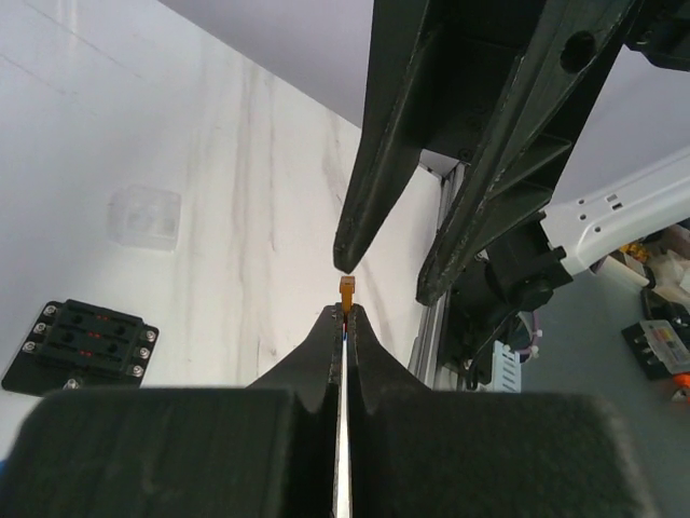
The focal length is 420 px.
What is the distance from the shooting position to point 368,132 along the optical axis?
0.136 metres

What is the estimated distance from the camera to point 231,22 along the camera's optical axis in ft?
2.047

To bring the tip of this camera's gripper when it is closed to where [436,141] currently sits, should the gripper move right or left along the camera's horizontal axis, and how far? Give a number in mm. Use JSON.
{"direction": "right", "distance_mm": 46}

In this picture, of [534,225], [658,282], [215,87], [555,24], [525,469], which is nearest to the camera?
[525,469]

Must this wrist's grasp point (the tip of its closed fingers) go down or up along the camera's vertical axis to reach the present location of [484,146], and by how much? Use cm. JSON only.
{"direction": "up", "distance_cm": 5.1}

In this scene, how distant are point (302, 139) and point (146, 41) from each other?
23.9 centimetres

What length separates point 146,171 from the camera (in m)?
0.439

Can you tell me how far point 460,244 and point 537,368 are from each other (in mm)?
484

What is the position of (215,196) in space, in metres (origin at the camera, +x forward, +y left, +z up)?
(0.462, 0.142, 0.070)

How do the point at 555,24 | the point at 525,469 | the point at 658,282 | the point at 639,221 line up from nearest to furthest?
the point at 525,469
the point at 555,24
the point at 639,221
the point at 658,282

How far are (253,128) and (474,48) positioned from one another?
0.450 meters

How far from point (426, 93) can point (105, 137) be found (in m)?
0.406

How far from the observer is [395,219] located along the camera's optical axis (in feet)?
1.919

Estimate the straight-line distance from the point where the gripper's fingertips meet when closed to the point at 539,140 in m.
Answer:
0.099

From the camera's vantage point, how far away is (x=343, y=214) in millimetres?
139

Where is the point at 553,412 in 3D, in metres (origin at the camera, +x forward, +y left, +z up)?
(0.032, -0.016, -0.012)

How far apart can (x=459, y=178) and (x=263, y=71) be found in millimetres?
357

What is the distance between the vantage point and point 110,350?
31.2cm

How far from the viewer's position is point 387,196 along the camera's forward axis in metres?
0.150

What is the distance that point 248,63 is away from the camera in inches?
24.75

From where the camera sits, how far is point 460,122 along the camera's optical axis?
0.170 m

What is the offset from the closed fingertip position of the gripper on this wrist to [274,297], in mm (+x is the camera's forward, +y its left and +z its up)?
(275, 65, -19)

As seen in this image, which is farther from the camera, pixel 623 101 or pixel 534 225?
pixel 623 101

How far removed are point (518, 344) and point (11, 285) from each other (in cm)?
53.0

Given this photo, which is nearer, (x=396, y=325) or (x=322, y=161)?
(x=396, y=325)

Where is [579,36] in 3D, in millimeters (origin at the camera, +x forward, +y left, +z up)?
(112, -63, 60)
